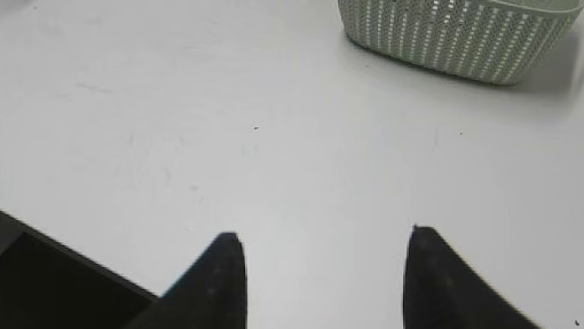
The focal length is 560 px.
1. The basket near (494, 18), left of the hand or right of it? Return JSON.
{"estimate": "right"}
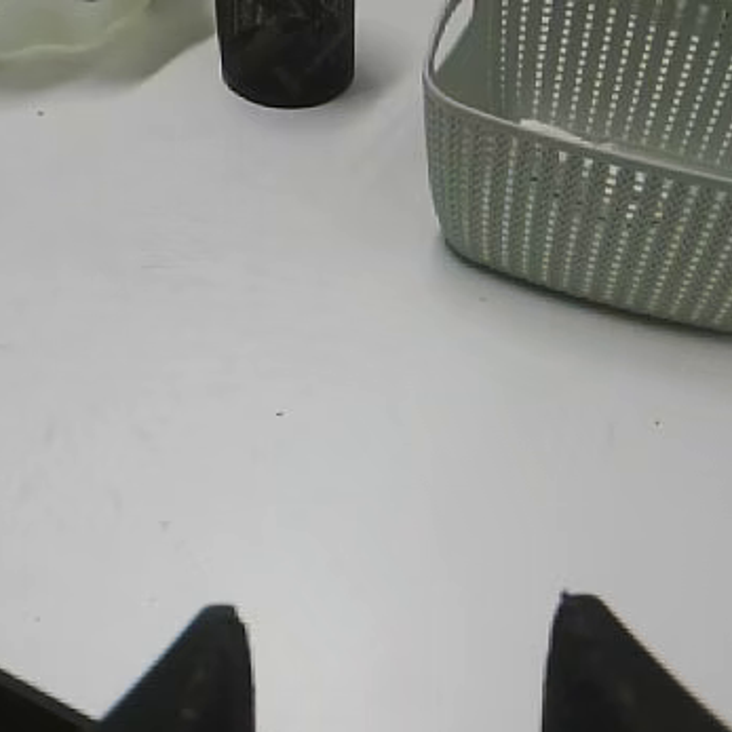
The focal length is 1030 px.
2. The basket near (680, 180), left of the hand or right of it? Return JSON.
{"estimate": "right"}
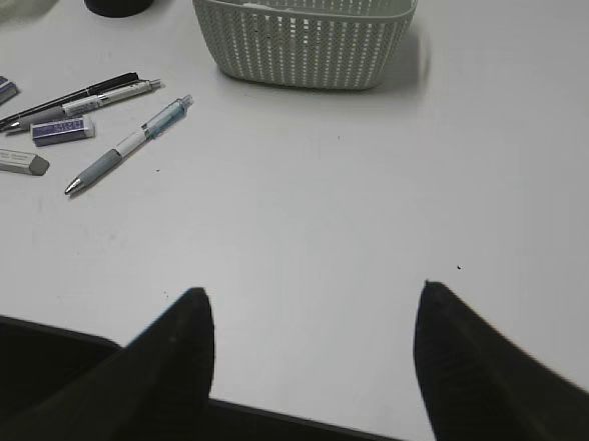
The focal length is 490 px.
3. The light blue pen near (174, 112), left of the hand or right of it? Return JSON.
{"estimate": "left"}
